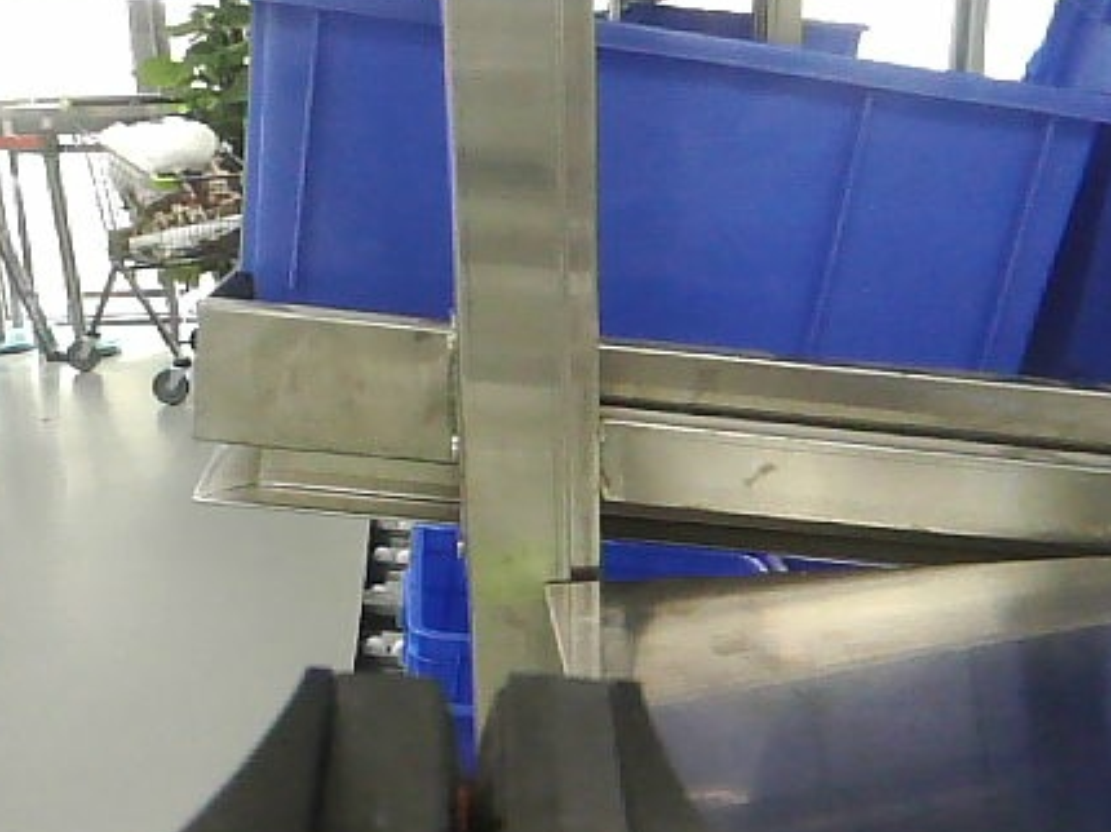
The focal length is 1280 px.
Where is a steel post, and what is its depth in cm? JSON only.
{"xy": [525, 282], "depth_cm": 54.2}
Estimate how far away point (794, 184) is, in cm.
66.4
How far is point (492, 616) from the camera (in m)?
0.588
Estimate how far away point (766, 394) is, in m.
0.609
